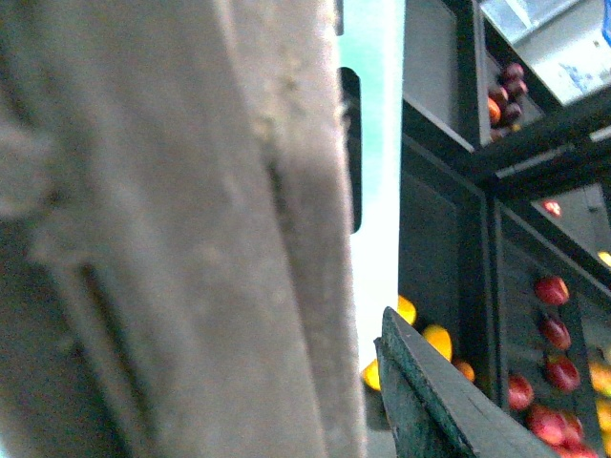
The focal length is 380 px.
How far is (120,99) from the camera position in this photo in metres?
0.06

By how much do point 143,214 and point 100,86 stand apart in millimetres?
20

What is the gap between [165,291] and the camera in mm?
62

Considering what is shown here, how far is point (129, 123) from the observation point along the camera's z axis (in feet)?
0.19

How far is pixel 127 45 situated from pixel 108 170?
0.02m

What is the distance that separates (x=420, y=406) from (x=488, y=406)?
0.01 metres

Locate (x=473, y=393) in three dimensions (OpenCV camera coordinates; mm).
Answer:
(31, 29, 68)

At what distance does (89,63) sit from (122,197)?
0.068ft

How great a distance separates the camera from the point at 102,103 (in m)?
0.06

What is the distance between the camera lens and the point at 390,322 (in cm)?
9.0

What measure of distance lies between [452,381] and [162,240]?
2.27 inches

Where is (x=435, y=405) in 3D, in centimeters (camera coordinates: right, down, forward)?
(2.3, 3.1, 6.8)

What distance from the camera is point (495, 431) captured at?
6.0 centimetres

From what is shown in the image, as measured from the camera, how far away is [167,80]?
0.199ft

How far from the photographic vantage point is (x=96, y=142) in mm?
57

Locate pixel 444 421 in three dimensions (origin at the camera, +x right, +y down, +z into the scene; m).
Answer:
(0.024, 0.032, 0.065)

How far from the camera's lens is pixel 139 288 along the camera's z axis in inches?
2.40
